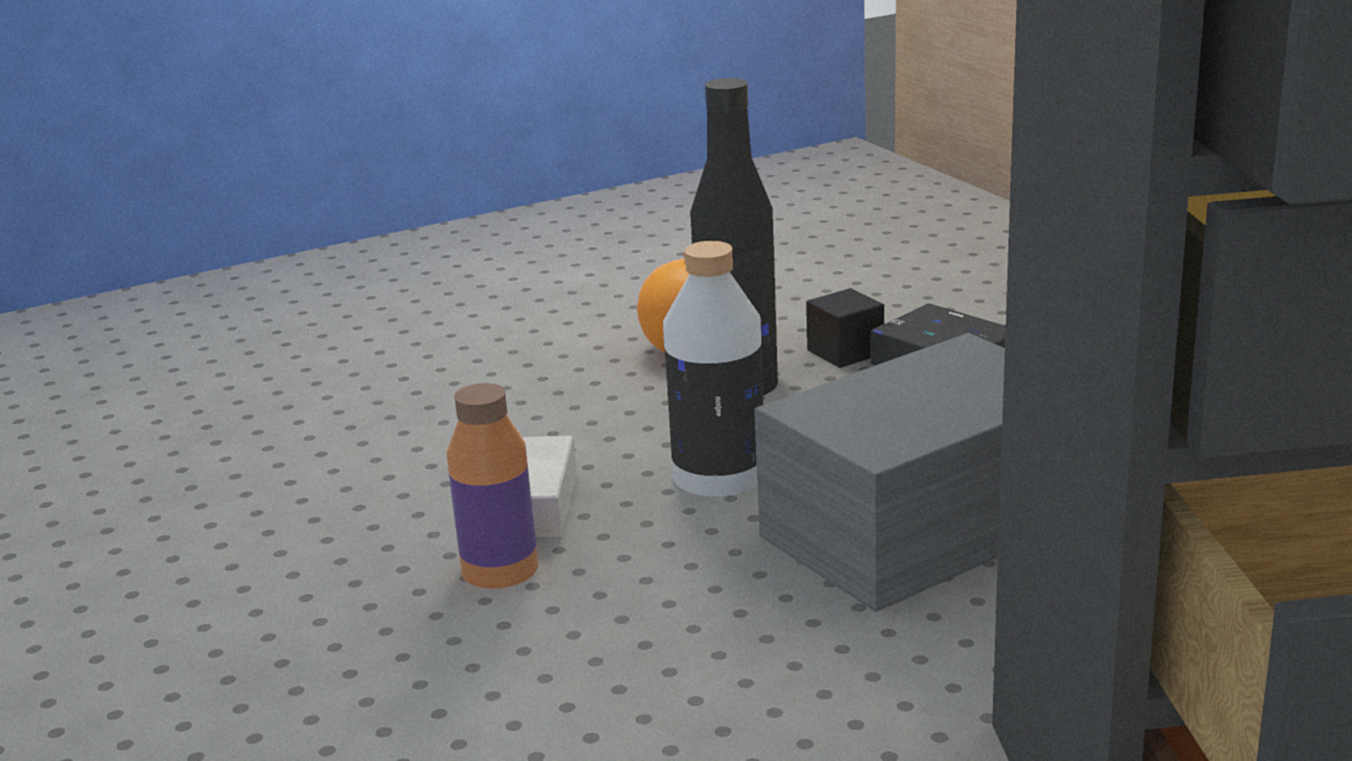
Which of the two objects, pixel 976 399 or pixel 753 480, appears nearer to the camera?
pixel 976 399

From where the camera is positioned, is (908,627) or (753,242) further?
(753,242)

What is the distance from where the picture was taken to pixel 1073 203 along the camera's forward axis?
0.63 meters

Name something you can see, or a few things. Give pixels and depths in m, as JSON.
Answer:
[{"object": "bottle", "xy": [491, 491], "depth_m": 0.951}]

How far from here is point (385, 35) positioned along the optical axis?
1515 millimetres

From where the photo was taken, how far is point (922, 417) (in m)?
0.95

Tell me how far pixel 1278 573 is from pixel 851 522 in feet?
0.90

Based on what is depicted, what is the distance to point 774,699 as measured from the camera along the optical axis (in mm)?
862

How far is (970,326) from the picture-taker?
4.027ft

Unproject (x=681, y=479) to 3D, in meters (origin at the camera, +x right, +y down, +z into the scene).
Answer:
(0.004, 0.066, 1.077)

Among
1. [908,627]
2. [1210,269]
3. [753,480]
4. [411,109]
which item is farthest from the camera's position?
[411,109]

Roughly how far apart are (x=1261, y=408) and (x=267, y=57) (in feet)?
3.64

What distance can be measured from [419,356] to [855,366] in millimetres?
350

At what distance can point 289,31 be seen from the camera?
4.832 feet

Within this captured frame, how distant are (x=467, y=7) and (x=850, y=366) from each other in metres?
0.56

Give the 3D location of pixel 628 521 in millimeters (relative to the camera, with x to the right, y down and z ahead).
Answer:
(-31, 91, 1045)

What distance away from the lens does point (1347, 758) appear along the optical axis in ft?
1.78

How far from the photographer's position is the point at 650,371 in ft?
4.12
